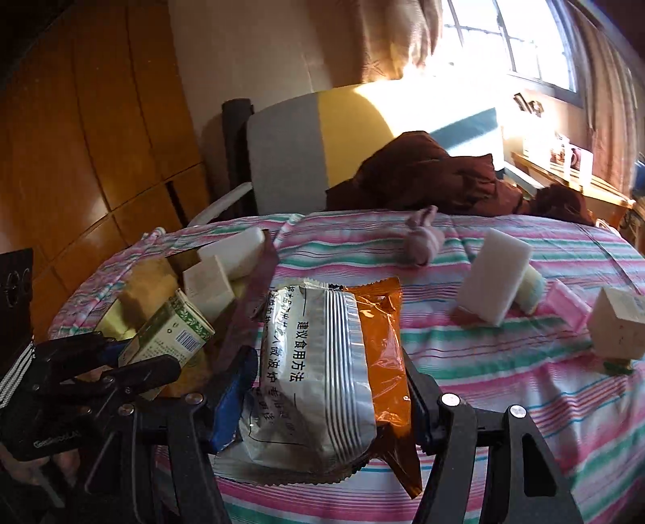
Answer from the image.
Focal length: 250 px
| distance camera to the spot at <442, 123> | 28.1 in |
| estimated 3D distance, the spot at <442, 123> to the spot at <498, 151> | 10.2 in |
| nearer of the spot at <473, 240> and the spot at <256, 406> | the spot at <256, 406> |
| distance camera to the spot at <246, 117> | 40.2 in |
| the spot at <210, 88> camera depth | 39.6 in |
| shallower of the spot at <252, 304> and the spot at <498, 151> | the spot at <252, 304> |
